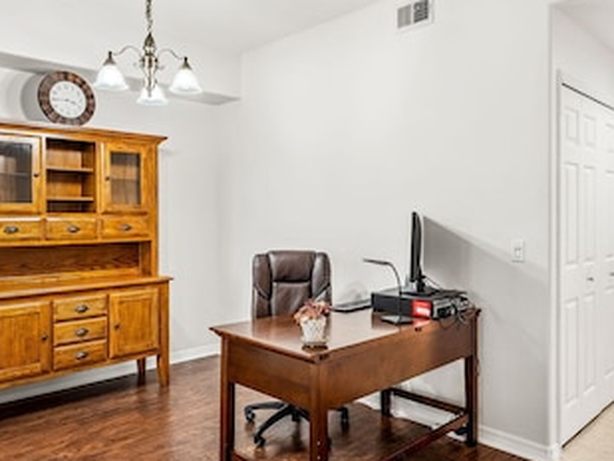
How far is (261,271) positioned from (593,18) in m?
2.45

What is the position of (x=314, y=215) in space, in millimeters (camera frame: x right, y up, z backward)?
(63, 114, -4272)

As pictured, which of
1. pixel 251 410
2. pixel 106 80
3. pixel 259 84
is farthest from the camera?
pixel 259 84

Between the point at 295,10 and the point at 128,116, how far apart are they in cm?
163

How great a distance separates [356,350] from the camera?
8.08 ft

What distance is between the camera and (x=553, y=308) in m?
2.98

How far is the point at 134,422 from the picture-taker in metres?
3.58

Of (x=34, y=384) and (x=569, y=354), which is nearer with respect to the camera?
(x=569, y=354)

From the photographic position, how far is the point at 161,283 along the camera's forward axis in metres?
4.29

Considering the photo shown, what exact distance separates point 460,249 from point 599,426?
1.44 metres

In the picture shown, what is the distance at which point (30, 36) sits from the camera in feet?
12.4

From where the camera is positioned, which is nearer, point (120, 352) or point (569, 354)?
point (569, 354)

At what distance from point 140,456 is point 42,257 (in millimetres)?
1800

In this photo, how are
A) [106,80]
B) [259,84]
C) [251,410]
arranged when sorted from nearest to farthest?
[106,80] < [251,410] < [259,84]

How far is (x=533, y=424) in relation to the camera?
302cm

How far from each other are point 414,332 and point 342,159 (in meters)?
1.65

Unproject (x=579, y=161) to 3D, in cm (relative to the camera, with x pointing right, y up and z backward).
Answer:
(162, 41, -331)

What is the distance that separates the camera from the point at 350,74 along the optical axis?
3.97 metres

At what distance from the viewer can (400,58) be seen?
3621 millimetres

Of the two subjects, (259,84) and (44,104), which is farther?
(259,84)

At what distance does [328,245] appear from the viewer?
4.15 meters

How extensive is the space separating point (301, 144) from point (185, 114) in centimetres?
124

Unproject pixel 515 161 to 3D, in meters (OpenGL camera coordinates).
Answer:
(1.15, 0.38, -3.06)
